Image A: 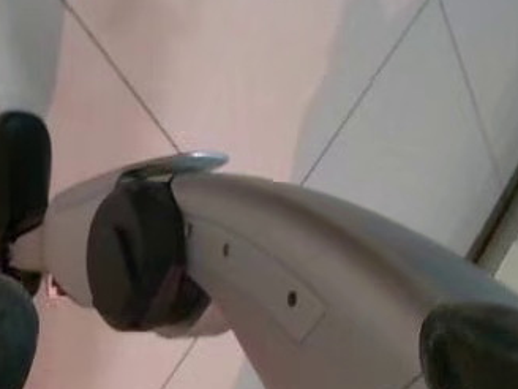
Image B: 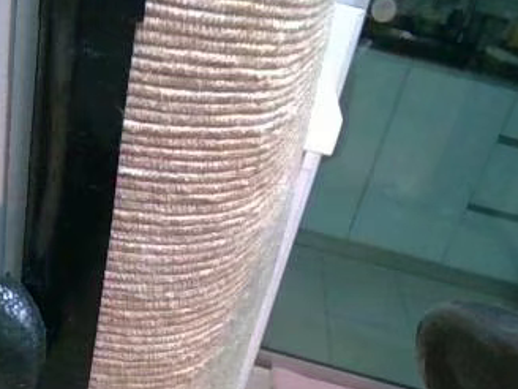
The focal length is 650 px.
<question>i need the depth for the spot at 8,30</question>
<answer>Around 0.080 metres.</answer>
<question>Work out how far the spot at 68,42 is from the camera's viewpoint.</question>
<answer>The spot at 68,42 sits about 0.079 metres away.</answer>
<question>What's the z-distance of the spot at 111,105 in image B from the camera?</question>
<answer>Estimated at 0.082 metres.</answer>
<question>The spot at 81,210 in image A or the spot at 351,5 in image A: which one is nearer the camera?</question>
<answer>The spot at 81,210 in image A is the nearer one.</answer>
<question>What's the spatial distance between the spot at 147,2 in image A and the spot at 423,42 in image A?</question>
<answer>0.507 metres or so.</answer>
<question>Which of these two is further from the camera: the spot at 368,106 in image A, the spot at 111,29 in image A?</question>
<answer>The spot at 368,106 in image A is more distant.</answer>
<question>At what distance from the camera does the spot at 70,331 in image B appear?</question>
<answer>0.090 metres or so.</answer>
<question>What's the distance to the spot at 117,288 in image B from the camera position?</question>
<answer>The camera is 0.098 metres from the spot at 117,288 in image B.</answer>
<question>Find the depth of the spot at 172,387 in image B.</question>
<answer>It's 0.113 metres away.</answer>
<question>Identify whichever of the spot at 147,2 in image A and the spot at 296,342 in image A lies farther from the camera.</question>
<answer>The spot at 147,2 in image A lies farther out.</answer>
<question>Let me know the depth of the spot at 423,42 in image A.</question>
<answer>The spot at 423,42 in image A sits about 1.046 metres away.</answer>
